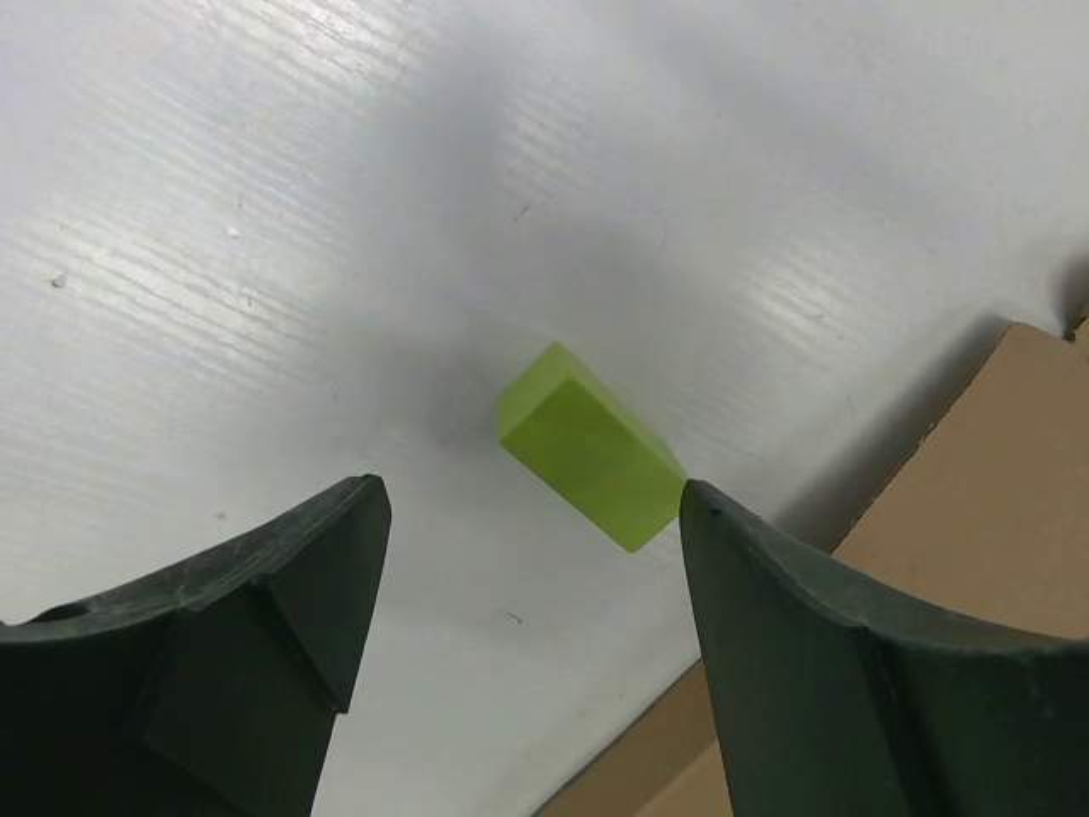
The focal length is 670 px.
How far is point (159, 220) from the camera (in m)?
0.153
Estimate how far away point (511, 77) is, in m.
0.151
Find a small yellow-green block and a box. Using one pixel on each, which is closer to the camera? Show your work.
Small yellow-green block: pixel (591, 446), depth ~ 16.3 cm
Box: pixel (996, 513), depth ~ 19.8 cm
Depths: 16.3 < 19.8
Closer to the camera: small yellow-green block
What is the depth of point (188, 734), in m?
0.070
